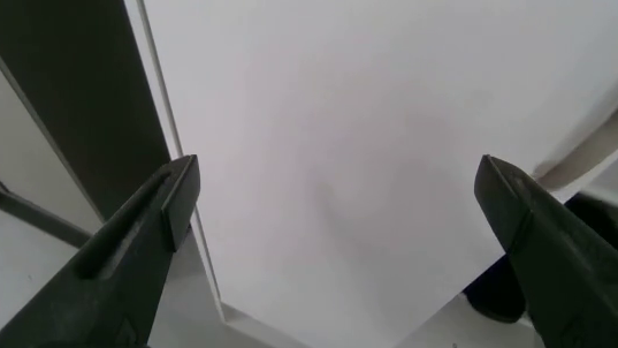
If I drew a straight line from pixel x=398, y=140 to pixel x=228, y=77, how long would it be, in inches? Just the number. 5.8
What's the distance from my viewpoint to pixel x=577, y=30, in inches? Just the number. 7.8
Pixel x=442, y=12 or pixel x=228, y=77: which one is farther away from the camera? pixel x=228, y=77
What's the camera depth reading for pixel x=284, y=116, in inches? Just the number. 12.5
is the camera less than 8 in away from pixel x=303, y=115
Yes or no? no
